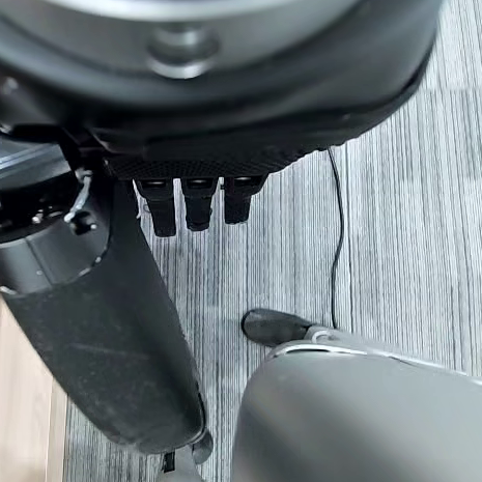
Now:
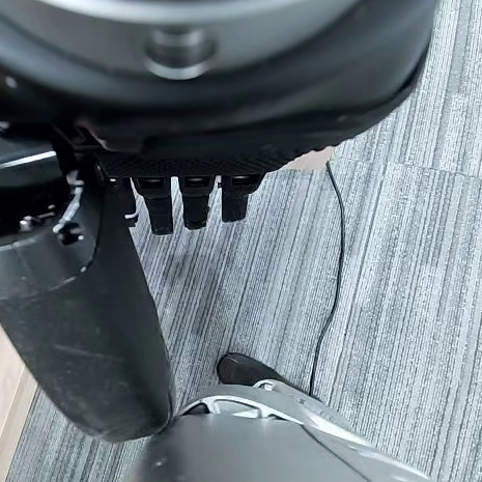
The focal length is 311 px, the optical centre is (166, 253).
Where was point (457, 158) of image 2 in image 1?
hidden
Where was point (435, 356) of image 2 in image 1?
[432, 261]
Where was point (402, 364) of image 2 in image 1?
[406, 277]
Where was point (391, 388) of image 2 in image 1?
[402, 301]
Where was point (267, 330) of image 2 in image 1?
[279, 282]
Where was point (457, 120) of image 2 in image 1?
hidden
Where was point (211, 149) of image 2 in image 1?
on the gripper
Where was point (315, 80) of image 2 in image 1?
on the gripper
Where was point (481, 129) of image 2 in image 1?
hidden
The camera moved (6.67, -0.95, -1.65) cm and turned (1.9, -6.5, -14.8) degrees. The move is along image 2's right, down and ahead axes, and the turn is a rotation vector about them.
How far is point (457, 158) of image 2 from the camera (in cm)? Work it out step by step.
In image 1: hidden, so can't triangulate
Depth by eye ≈ 55.8 cm
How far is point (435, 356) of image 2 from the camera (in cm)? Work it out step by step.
In image 1: (432, 261)
Lens distortion: small
Without the rotation = (432, 261) rotated by (-1.9, 6.5, 14.8) degrees = (487, 353)
Disparity in x = 487 - 435 = 52 px
Pixels from centre = 487 - 166 = 321 px
Depth = (focal length × move right - pixels from centre × move ahead) / disparity = (311 × 6.67 - 321 × (-1.65)) / 52 = (2074.37 - (-529.65)) / 52 = 2604.02 / 52 = 50.1 cm
